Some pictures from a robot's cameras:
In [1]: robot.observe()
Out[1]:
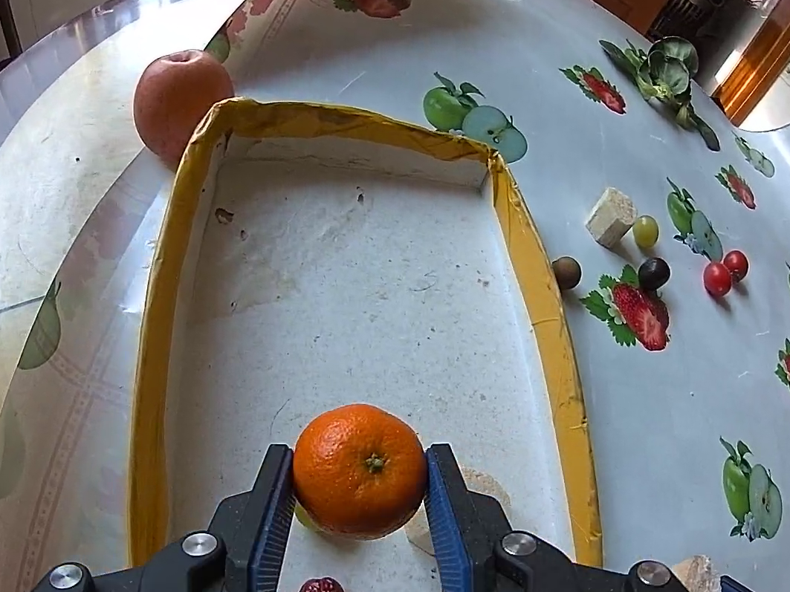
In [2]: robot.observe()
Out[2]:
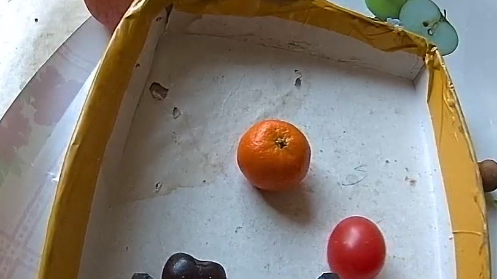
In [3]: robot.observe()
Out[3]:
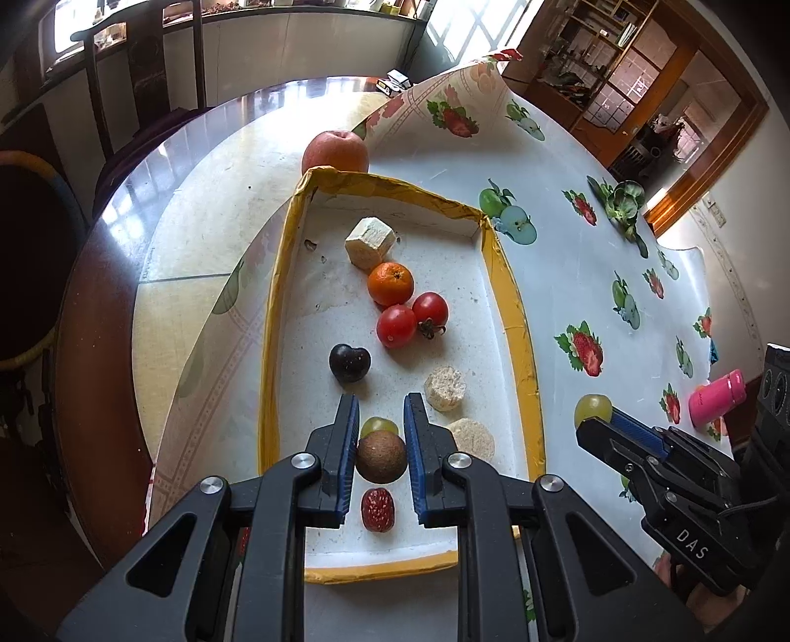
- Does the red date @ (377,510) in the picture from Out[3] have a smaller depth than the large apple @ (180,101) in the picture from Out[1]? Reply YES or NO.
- YES
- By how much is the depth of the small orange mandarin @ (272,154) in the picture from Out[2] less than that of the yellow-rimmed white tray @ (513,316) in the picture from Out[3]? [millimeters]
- 69 mm
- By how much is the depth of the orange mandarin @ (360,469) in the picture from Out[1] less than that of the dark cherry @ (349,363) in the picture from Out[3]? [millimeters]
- 90 mm
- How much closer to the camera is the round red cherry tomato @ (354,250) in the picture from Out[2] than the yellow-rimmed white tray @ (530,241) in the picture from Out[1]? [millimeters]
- 78 mm
